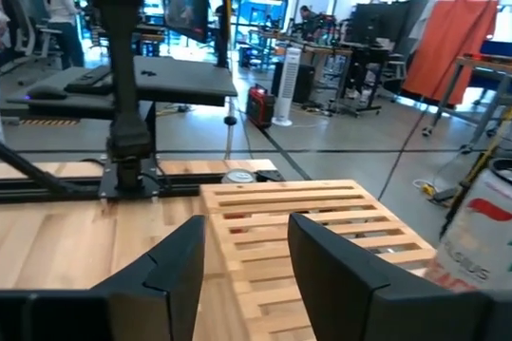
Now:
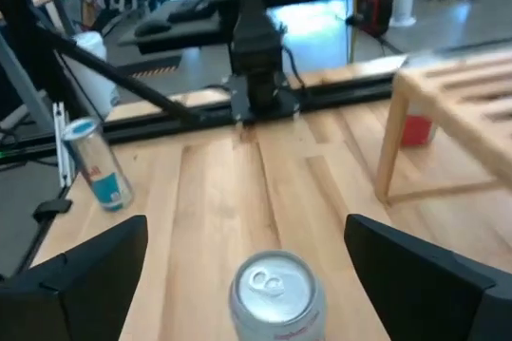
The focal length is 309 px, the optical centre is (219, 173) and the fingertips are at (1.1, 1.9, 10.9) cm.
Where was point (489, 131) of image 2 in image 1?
[226, 240]
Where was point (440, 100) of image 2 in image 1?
[211, 213]
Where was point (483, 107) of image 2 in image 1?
[231, 223]
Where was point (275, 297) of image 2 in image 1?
out of view
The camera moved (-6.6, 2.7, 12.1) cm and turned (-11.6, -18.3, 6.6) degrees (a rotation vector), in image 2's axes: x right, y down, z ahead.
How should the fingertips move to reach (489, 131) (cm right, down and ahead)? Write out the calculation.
In image 1: (226, 240)
Lens distortion: small
With the camera's turn undone = (226, 240) rotated by (11.6, 18.3, -6.6) degrees = (332, 171)
Disparity in x = 332 − 489 = -157 px
Pixels from centre = 332 − 219 = 113 px
Depth = (focal length × move right − pixels from centre × move ahead) ÷ disparity = (309 × (-6.6) − 113 × 12.1) ÷ (-157) = (-2039.4 − 1367.3) ÷ (-157) = -3406.7 ÷ (-157) = 21.7 cm
Right of the camera ≈ 19.3 cm
Down from the camera ≈ -3.0 cm
From the fingertips = (right, down, depth) − fingertips = (19.3, -3.0, 21.7) − (1.1, 1.9, 10.9) = (18.2, -4.9, 10.8) cm
Between the fingers? no
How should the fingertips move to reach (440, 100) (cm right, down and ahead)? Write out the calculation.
In image 1: (211, 213)
Lens distortion: small
With the camera's turn undone = (211, 213) rotated by (11.6, 18.3, -6.6) degrees = (313, 145)
Disparity in x = 313 − 440 = -127 px
Pixels from centre = 313 − 219 = 94 px
Depth = (focal length × move right − pixels from centre × move ahead) ÷ disparity = (309 × (-6.6) − 94 × 12.1) ÷ (-127) = (-2039.4 − 1137.4) ÷ (-127) = -3176.8 ÷ (-127) = 25.0 cm
Right of the camera ≈ 18.1 cm
Down from the camera ≈ -6.0 cm
From the fingertips = (right, down, depth) − fingertips = (18.1, -6.0, 25.0) − (1.1, 1.9, 10.9) = (17.0, -7.9, 14.1) cm
Between the fingers? no
